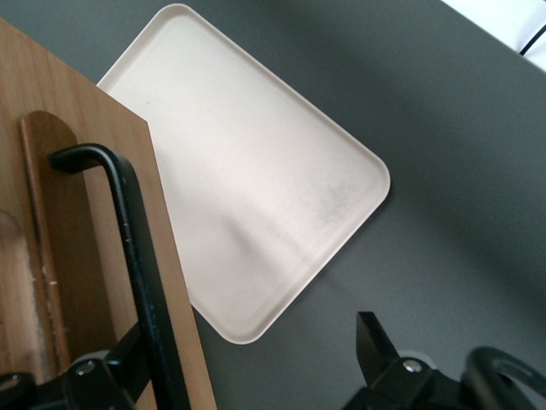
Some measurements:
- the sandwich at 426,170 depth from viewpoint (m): not in frame
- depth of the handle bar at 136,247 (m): 0.125
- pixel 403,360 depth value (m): 0.100
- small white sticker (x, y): not in this picture
